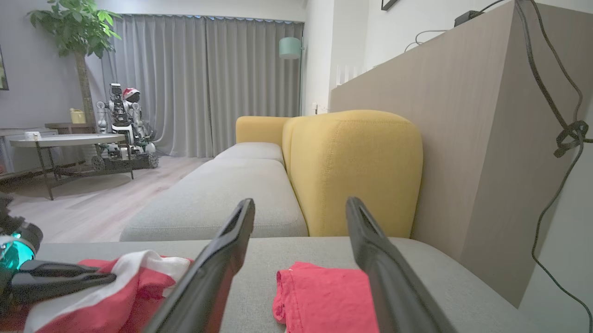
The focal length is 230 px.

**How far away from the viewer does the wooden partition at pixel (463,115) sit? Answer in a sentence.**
The wooden partition at pixel (463,115) sits about 21.2 in away.

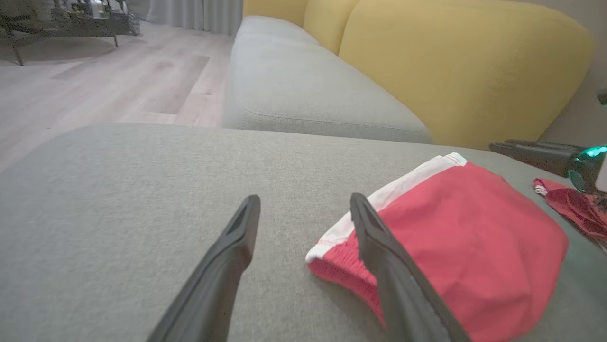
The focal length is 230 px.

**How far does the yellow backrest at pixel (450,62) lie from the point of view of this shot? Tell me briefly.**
25.7 in, roughly.

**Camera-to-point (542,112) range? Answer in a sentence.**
I'd estimate 23.5 in.

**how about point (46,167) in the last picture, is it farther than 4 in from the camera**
yes

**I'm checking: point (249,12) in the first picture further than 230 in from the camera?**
no

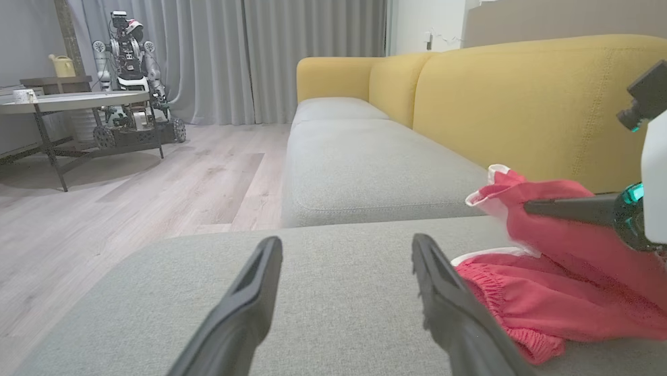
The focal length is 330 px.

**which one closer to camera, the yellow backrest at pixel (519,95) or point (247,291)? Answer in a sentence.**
Point (247,291) is the nearer one.

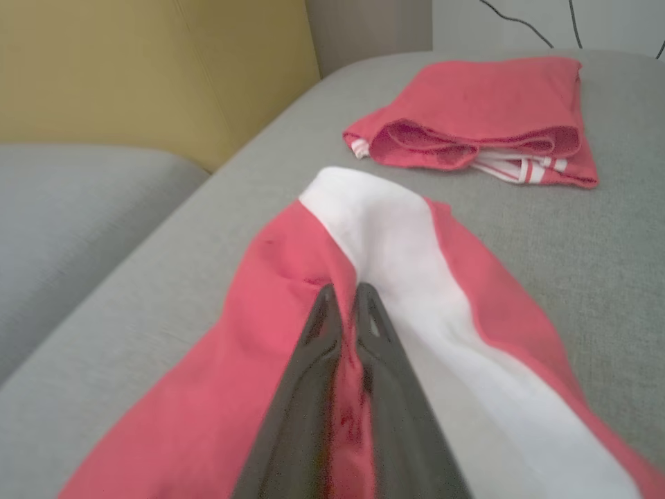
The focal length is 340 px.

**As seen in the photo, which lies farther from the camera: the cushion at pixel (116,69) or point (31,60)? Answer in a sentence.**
Point (31,60) is further.

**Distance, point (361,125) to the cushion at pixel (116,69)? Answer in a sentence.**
The distance is about 17.6 in.

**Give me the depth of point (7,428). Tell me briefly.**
About 7.9 in from the camera.

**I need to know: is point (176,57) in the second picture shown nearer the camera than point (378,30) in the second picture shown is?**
no

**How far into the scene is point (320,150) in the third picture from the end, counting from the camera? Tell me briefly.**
Estimated at 13.6 in.

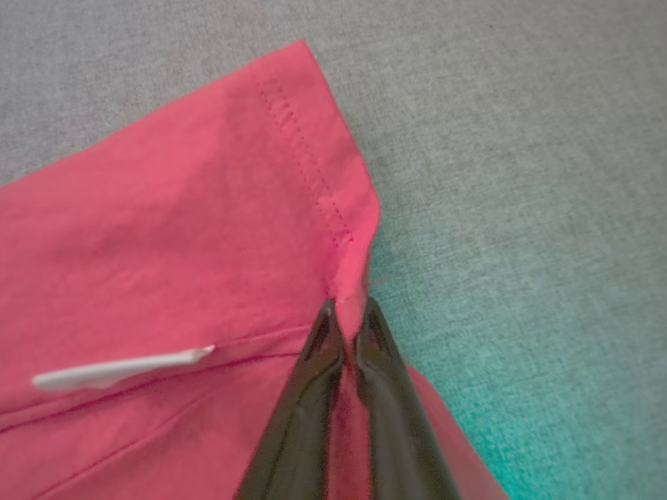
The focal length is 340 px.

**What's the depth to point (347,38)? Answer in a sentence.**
Point (347,38) sits about 5.4 in away.

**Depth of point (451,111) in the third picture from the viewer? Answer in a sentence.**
I'd estimate 50.2 in.

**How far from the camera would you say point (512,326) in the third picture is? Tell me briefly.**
Looks like 9.9 in.

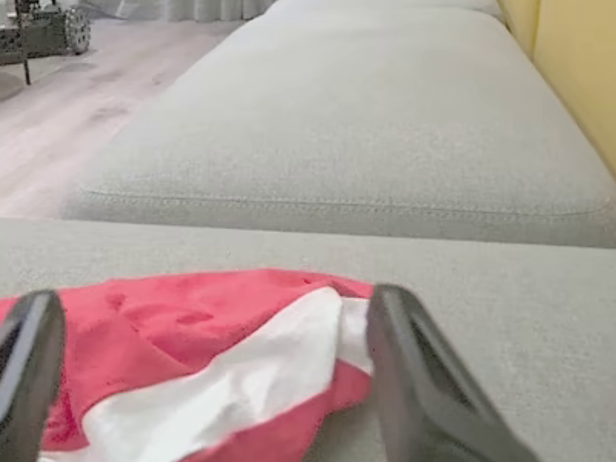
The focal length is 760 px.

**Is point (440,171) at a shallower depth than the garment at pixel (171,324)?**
no

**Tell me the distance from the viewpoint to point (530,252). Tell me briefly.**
Around 20.6 in.

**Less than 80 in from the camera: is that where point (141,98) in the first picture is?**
no

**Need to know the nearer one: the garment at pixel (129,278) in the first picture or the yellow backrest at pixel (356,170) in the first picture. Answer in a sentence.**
The nearer one is the garment.

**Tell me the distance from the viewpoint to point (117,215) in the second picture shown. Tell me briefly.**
Roughly 7.6 in.

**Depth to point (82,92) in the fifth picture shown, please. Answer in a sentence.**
The depth is 5.4 in.

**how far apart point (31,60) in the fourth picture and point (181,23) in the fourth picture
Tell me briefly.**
Just about 15.4 in.

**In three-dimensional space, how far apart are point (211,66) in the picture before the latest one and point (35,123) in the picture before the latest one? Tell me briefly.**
Straight line: 2.8 in.

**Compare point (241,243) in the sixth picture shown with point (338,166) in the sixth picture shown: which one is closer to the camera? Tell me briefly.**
point (241,243) in the sixth picture shown

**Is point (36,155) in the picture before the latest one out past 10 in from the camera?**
no

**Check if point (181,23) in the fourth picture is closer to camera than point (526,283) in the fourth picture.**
no

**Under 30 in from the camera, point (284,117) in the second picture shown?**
yes

